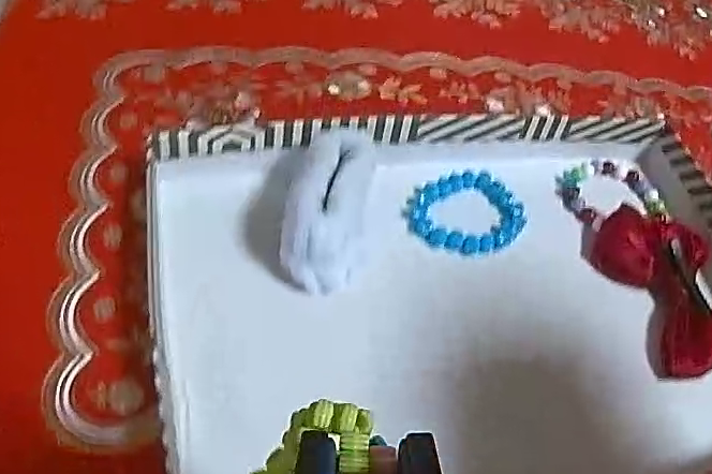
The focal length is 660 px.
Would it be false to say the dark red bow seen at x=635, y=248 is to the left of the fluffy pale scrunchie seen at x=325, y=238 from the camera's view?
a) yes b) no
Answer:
a
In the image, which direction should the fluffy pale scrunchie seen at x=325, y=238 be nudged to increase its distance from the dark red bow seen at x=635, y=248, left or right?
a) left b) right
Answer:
a
